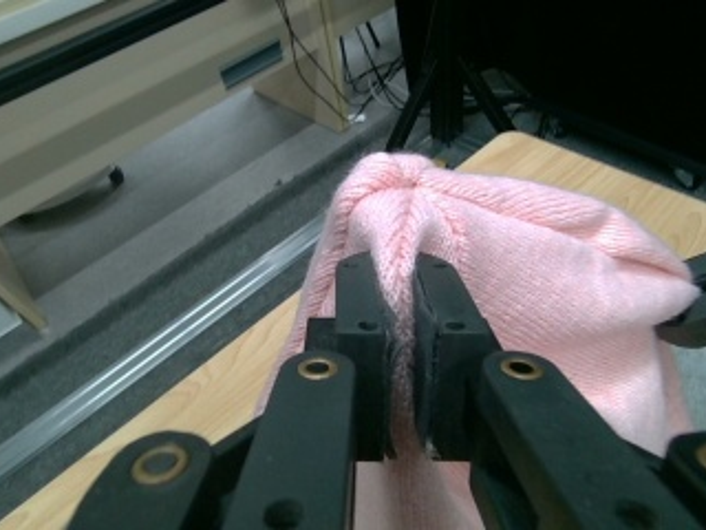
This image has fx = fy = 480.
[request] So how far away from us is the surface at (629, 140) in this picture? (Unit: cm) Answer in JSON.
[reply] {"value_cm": 136}
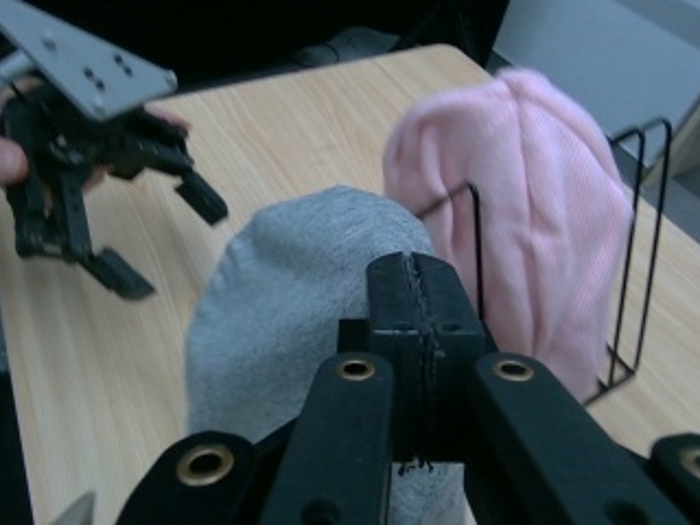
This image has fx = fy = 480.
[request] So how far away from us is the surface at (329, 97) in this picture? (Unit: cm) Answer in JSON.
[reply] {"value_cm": 58}
